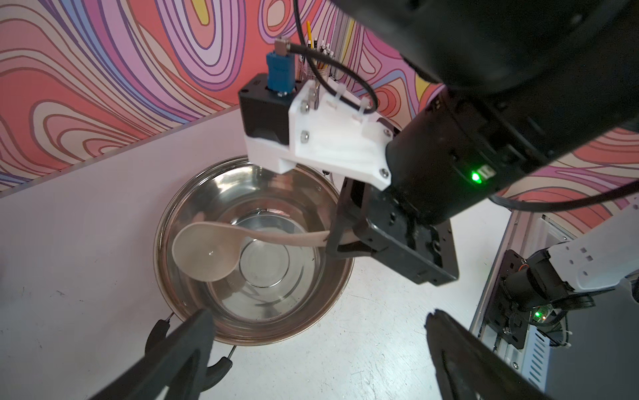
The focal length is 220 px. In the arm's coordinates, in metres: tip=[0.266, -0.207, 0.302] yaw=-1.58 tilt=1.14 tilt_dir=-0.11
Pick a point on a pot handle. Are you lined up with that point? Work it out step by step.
Pot handle: pixel (216, 371)
Going straight down, the gripper lands at: (281, 366)
Gap right in the picture ~ -0.067 m
Gap up in the picture ~ -0.011 m
Picture right, in the arm's axes = (cos(yaw), sin(yaw)) = (cos(-1.58), sin(-1.58)) = (-0.009, -1.000)
Picture up, in the arm's axes = (-sin(yaw), cos(yaw)) = (1.000, -0.009)
Move = gap right * picture right + gap up * picture up = -0.067 * (-0.009, -1.000) + (-0.011) * (1.000, -0.009) = (-0.010, 0.067) m
New position = tip + move = (0.266, -0.207) + (-0.010, 0.067) = (0.256, -0.140) m
Length of the move = sqrt((-0.010)**2 + 0.067**2) = 0.068 m
Lined up (within 0.02 m)? 0.068 >= 0.02, so no
